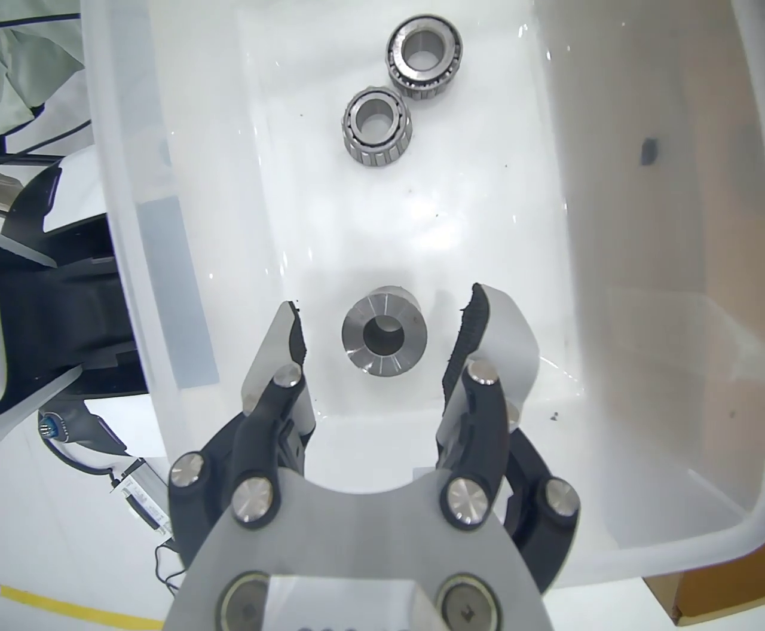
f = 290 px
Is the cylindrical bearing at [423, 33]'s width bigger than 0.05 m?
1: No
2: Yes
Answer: 1
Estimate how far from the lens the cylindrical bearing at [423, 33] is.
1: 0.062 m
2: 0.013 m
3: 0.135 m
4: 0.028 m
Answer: 3
